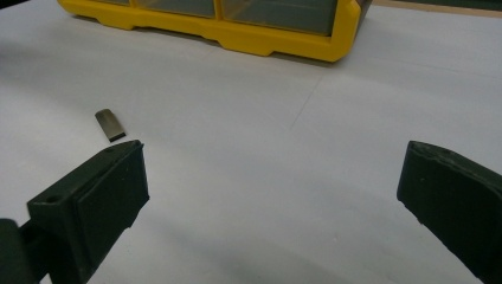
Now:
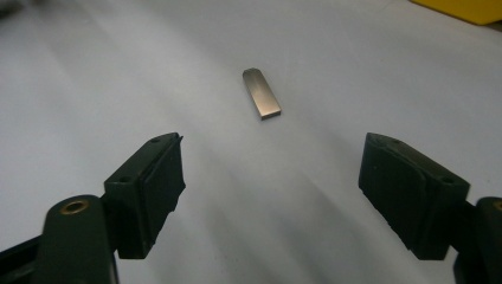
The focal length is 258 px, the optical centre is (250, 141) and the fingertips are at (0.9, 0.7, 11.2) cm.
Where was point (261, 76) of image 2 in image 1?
[110, 113]
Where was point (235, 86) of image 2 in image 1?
[89, 124]
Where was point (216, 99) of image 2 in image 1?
[73, 136]
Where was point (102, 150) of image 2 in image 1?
out of view
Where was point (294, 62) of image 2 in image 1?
[138, 99]
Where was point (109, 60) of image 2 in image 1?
out of view
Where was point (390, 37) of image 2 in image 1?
[211, 72]
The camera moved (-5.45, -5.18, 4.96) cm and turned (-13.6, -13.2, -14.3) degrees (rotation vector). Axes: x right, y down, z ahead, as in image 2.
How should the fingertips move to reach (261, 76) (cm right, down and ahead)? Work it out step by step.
In image 1: (110, 113)
Lens distortion: small
Corrected for the turn = (110, 113) rotated by (13.6, 13.2, 14.3) degrees = (191, 27)
Shift in x = 191 - 261 = -70 px
Pixels from centre = 191 - 250 = -59 px
Depth = (focal length * move right - pixels from centre * move ahead) / shift = (258 * (-5.45) - (-59) * 4.96) / (-70) = (-1406.1 - (-292.64)) / (-70) = -1113.46 / (-70) = 15.9 cm
Right of the camera = (x - centre x) * depth / focal length = (261 - 250) * 15.9 / 258 = 0.7 cm
Down from the camera = (y - centre y) * depth / focal length = (76 - 141) * 15.9 / 258 = -4.0 cm
From the fingertips = (right, down, depth) - fingertips = (0.7, -4.0, 15.9) - (0.9, 0.7, 11.2) = (-0.2, -4.7, 4.7) cm
Between the fingers? no
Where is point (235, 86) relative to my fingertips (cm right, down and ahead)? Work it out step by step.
In image 1: (89, 124)
Lens distortion: small
Corrected for the turn = (89, 124) rotated by (13.6, 13.2, 14.3) degrees = (171, 35)
Shift in x = 171 - 235 = -64 px
Pixels from centre = 171 - 250 = -79 px
Depth = (focal length * move right - pixels from centre * move ahead) / shift = (258 * (-5.45) - (-79) * 4.96) / (-64) = (-1406.1 - (-391.84)) / (-64) = -1014.26 / (-64) = 15.8 cm
Right of the camera = (x - centre x) * depth / focal length = (235 - 250) * 15.8 / 258 = -0.9 cm
Down from the camera = (y - centre y) * depth / focal length = (86 - 141) * 15.8 / 258 = -3.4 cm
From the fingertips = (right, down, depth) - fingertips = (-0.9, -3.4, 15.8) - (0.9, 0.7, 11.2) = (-1.8, -4.1, 4.6) cm
Between the fingers? no
